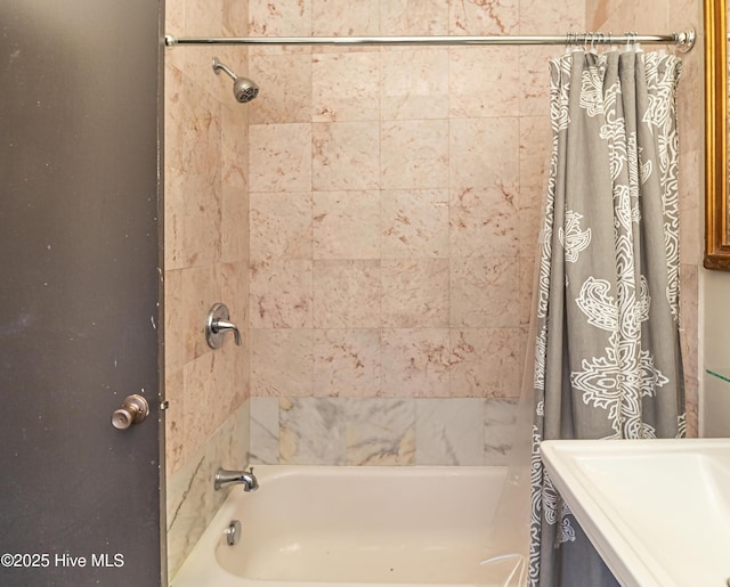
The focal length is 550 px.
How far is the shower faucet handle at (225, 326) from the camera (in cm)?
170.6
